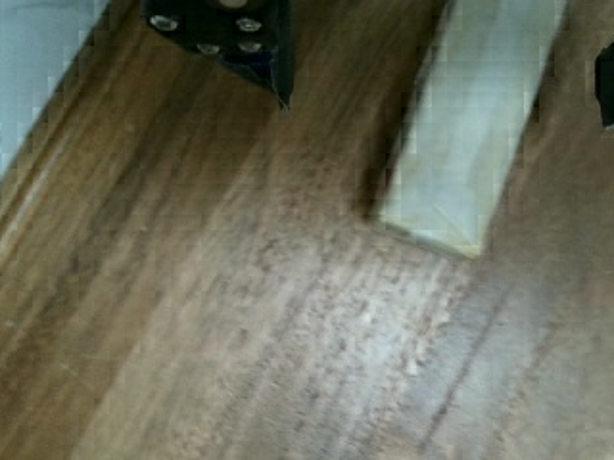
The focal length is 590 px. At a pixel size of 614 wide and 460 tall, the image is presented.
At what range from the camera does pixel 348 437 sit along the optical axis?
202 mm

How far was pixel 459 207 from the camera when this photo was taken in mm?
182

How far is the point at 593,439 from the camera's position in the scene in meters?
0.202

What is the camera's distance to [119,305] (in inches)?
7.99

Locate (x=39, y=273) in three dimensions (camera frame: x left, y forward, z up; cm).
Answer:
(9.0, 20.3, -1.5)

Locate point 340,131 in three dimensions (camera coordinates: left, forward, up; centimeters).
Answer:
(-1.2, 20.6, 3.5)

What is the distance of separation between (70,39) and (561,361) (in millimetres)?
207

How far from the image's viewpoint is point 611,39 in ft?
0.684

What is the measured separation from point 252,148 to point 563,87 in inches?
4.42

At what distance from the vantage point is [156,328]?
0.665 feet

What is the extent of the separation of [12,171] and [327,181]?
0.108m

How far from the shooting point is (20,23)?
21.6 centimetres

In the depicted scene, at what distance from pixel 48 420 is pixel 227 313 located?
0.068 m

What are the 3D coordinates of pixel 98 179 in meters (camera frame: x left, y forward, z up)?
(0.071, 0.205, 0.017)

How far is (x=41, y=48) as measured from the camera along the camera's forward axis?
0.216m

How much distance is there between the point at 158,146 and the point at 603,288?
0.533 ft

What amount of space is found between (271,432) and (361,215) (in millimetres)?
80

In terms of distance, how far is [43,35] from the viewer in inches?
8.49
